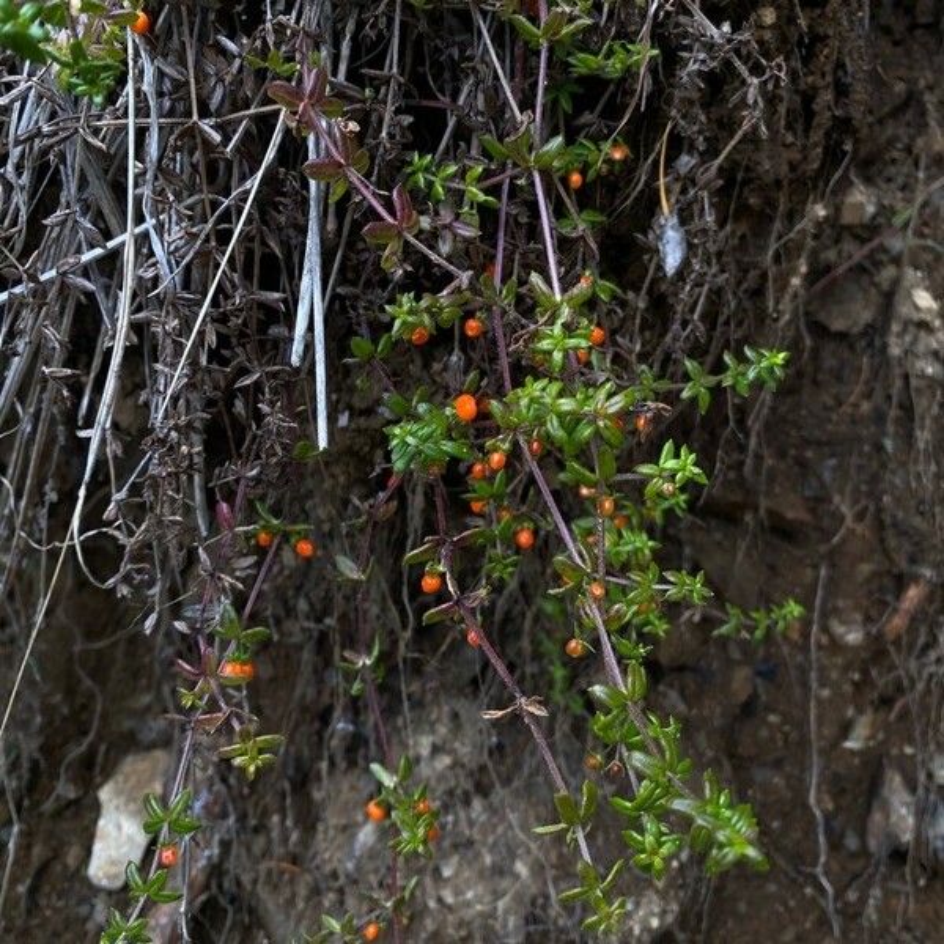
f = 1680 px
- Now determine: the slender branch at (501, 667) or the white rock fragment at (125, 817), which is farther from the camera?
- The white rock fragment lies farther out.
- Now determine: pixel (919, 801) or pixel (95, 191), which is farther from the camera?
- Pixel (919, 801) lies farther out.
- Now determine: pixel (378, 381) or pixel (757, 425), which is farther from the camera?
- Pixel (757, 425) lies farther out.
